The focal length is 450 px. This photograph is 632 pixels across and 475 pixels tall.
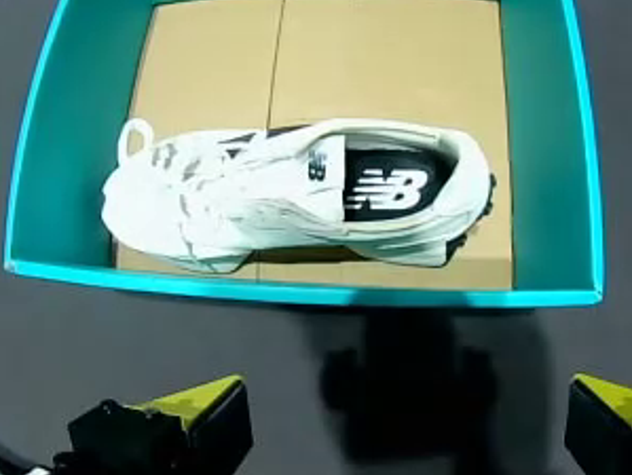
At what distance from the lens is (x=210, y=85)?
390 mm

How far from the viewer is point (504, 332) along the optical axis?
13.45 inches

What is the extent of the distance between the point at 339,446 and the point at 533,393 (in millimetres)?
171

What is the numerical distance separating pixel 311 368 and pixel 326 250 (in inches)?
3.83

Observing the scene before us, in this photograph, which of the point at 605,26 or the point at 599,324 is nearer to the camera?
the point at 599,324

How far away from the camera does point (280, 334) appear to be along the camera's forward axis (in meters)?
0.362

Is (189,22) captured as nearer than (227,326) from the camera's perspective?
No

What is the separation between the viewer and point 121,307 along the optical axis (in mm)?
380

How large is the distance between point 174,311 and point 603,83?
0.460 metres

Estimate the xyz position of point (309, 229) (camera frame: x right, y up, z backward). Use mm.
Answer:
(-4, 5, -262)

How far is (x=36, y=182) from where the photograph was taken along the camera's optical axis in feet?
0.898

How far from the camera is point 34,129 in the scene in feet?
0.869

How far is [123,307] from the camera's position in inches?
14.95

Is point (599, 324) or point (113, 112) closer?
point (599, 324)

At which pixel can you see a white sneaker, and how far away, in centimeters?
(296, 191), 26.4 centimeters

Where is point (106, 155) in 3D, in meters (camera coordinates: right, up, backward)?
(-0.192, 0.071, -0.370)

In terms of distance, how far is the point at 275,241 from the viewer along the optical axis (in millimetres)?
283

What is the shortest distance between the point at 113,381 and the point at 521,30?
47.0 cm
